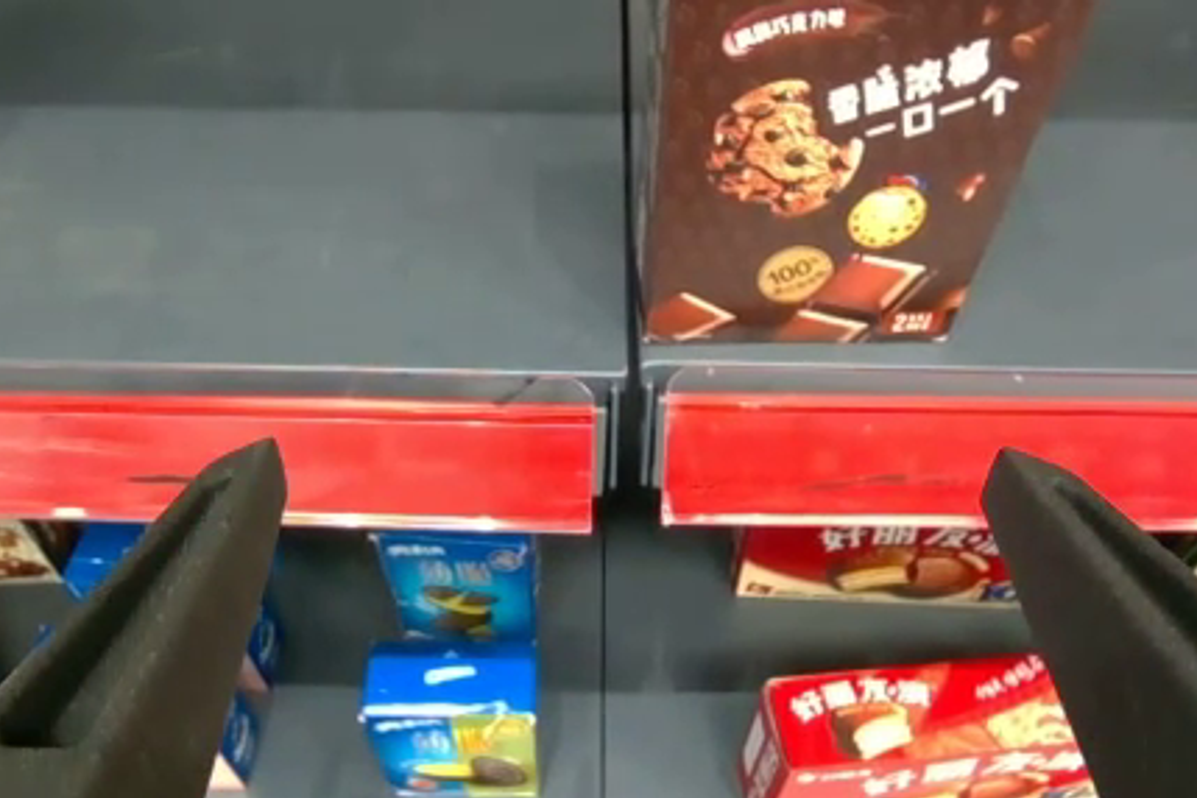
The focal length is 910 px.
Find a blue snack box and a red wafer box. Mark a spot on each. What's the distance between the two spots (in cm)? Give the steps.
Blue snack box: pixel (447, 715), depth ≈ 49.5 cm
Red wafer box: pixel (894, 743), depth ≈ 49.3 cm
Offset across the image ≈ 24.3 cm
Depth offset = 49.5 - 49.3 = 0.2 cm
Total distance = √(offset across the image² + depth offset²) = √(24.3² + 0.2²) = 24.3 cm
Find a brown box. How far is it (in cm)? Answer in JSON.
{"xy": [844, 115], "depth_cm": 20.3}
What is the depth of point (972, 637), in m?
0.64
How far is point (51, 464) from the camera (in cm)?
27.0
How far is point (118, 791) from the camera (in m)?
0.08
